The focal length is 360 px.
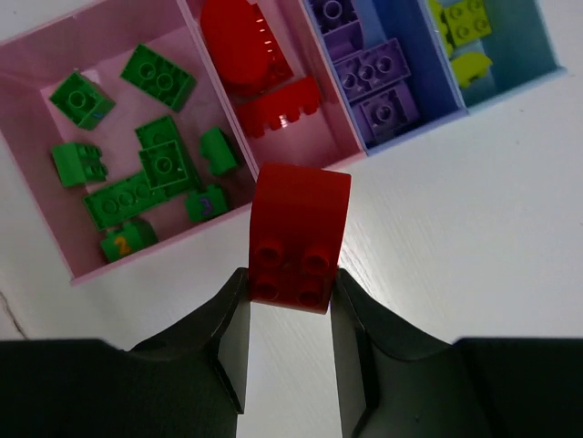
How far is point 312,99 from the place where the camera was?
0.277 m

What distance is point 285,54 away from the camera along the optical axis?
30.2 cm

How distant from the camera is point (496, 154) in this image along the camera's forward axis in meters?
0.320

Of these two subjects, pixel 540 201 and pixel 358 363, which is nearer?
pixel 358 363

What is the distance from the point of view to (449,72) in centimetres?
24.3

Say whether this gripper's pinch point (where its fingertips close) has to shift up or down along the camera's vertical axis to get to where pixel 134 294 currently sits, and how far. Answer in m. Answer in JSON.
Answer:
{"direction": "down", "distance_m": 0.042}

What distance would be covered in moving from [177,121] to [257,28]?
0.106 m

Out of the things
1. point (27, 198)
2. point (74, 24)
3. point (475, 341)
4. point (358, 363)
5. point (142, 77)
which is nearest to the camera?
point (475, 341)

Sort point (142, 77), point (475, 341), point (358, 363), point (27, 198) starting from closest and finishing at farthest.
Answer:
point (475, 341) < point (358, 363) < point (142, 77) < point (27, 198)

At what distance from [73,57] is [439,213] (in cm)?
32.8

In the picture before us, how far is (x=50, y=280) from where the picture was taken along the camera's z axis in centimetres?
31.6

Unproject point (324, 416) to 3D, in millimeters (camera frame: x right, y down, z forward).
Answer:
(25, 182, 335)

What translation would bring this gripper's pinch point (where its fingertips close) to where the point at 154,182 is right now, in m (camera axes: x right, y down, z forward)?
(-0.110, -0.054, 0.130)

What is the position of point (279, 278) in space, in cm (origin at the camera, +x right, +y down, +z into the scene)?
(-0.7, 2.0, 13.2)

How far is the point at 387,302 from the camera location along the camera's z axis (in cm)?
32.8

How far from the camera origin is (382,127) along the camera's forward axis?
295 mm

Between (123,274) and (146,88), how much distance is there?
0.160 meters

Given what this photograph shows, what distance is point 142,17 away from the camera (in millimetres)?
264

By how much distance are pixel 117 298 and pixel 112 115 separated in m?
0.160

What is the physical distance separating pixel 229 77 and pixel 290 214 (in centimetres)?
17.0

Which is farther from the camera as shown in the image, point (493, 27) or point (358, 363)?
point (493, 27)

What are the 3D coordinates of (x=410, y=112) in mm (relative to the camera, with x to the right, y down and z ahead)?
(91, -90, 291)

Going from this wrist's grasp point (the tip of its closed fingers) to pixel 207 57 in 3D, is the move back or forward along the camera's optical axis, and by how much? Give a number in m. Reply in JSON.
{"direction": "forward", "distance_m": 0.088}

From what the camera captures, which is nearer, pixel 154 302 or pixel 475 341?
pixel 475 341

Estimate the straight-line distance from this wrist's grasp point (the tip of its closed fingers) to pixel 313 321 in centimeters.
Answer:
19.1

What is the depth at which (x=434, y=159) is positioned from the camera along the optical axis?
318 mm

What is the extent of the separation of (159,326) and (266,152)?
18.2 centimetres
